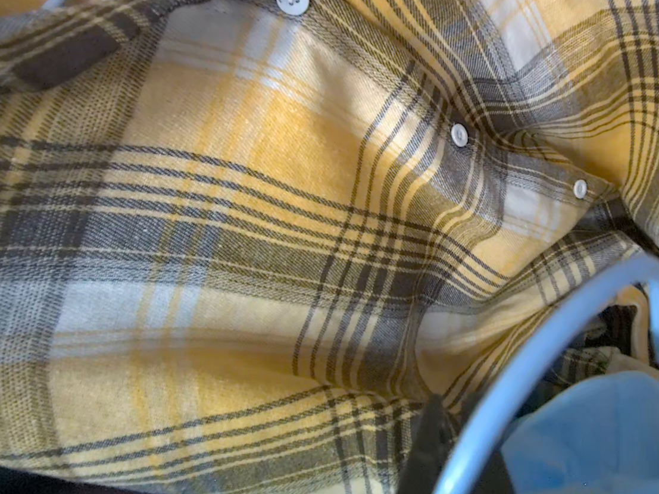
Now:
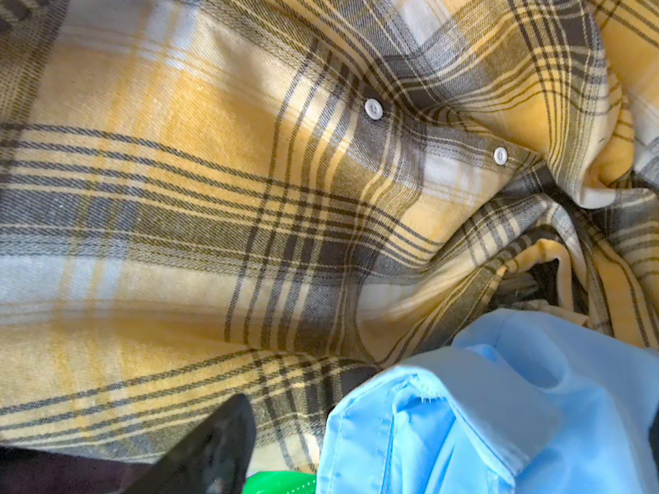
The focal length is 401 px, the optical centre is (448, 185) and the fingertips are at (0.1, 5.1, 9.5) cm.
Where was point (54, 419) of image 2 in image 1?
[128, 457]
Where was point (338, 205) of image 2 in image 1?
[412, 233]
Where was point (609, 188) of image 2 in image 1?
out of view
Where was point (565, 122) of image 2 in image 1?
[654, 158]
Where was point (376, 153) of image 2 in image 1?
[459, 183]
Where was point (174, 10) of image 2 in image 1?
[274, 25]
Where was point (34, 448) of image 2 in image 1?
[104, 484]
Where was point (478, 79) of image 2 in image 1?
[569, 108]
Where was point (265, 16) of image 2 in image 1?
[365, 35]
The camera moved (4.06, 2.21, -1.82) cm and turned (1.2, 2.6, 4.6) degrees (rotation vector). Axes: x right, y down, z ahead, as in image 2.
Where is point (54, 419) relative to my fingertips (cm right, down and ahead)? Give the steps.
In image 1: (128, 457)
Lens distortion: small
With the camera's turn undone = (128, 457) rotated by (-1.2, -2.6, -4.6) degrees = (117, 507)
Shift in y = 507 − 419 = 88 px
Pixels from centre = 507 − 185 = 322 px
Depth = (focal length × move down − pixels from centre × move ahead) ÷ shift = (401 × 2.21 − 322 × (-1.82)) ÷ 88 = (886.21 − (-586.04)) ÷ 88 = 1472.25 ÷ 88 = 16.7 cm
Right of the camera ≈ -16.5 cm
Down from the camera ≈ 9.2 cm
From the fingertips = (right, down, depth) − fingertips = (-16.5, 9.2, 16.7) − (0.1, 5.1, 9.5) = (-16.6, 4.1, 7.2) cm
Between the fingers? no
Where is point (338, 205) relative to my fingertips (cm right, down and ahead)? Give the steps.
In image 1: (412, 233)
Lens distortion: small
With the camera's turn undone = (412, 233) rotated by (-1.2, -2.6, -4.6) degrees = (398, 245)
Shift in x = 398 − 338 = 60 px
Pixels from centre = 398 − 448 = -50 px
Depth = (focal length × move right − pixels from centre × move ahead) ÷ shift = (401 × 4.06 − (-50) × (-1.82)) ÷ 60 = (1628.06 − 91) ÷ 60 = 1537.06 ÷ 60 = 25.6 cm
Right of the camera = (x − centre x) × depth ÷ focal length = (338 − 448) × 25.6 ÷ 401 = -7.0 cm
Down from the camera = (y − centre y) × depth ÷ focal length = (205 − 185) × 25.6 ÷ 401 = 1.3 cm
From the fingertips = (right, down, depth) − fingertips = (-7.0, 1.3, 25.6) − (0.1, 5.1, 9.5) = (-7.1, -3.8, 16.1) cm
Between the fingers? no
